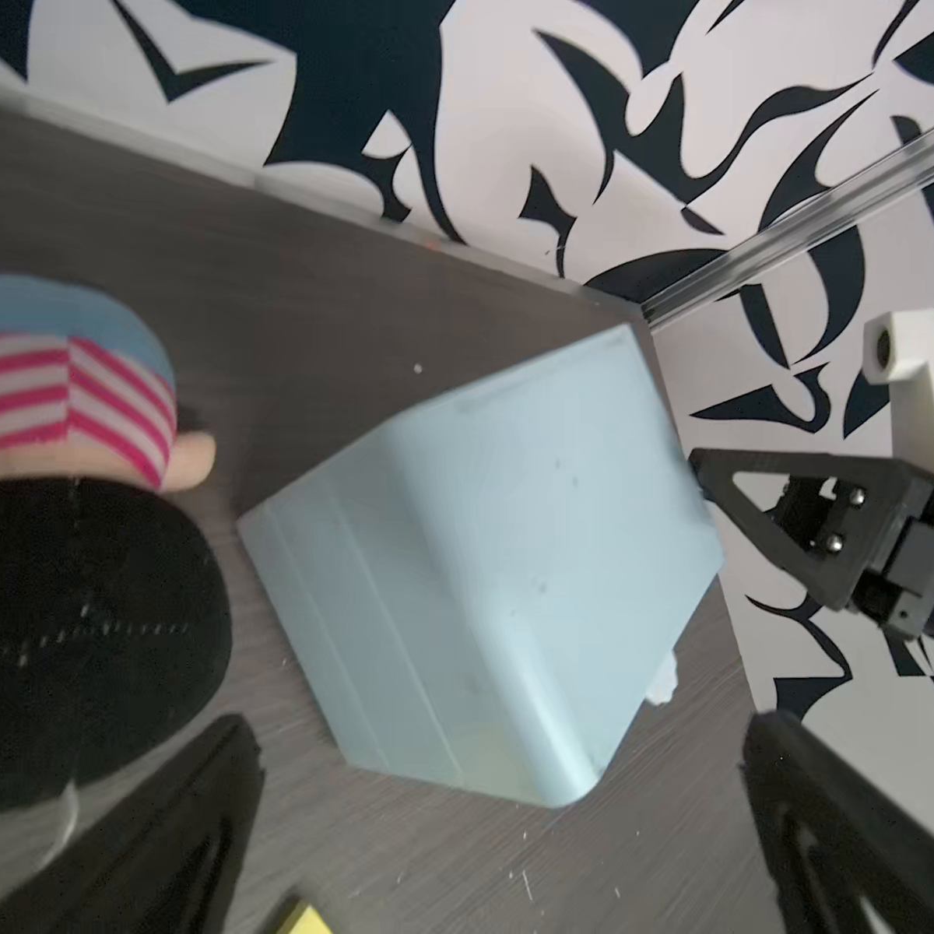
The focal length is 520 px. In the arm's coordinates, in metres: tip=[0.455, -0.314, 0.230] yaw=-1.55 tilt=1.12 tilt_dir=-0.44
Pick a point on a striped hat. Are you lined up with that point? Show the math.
Striped hat: pixel (12, 403)
Where the gripper would land if lowered straight down: (172, 741)
Gap right in the picture ≈ -0.090 m
Gap up in the picture ≈ 0.093 m
Picture right, in the arm's axes = (cos(yaw), sin(yaw)) = (cos(-1.55), sin(-1.55)) = (0.021, -1.000)
Picture up, in the arm's axes = (-sin(yaw), cos(yaw)) = (1.000, 0.021)
Move = gap right · picture right + gap up · picture up = -0.090 · (0.021, -1.000) + 0.093 · (1.000, 0.021) = (0.091, 0.092) m
New position = tip + move = (0.455, -0.314) + (0.091, 0.092) = (0.546, -0.222) m
Distance to move = √(0.091² + 0.092²) = 0.129 m
Lined up (within 0.02 m)? 0.129 ≥ 0.02, so no
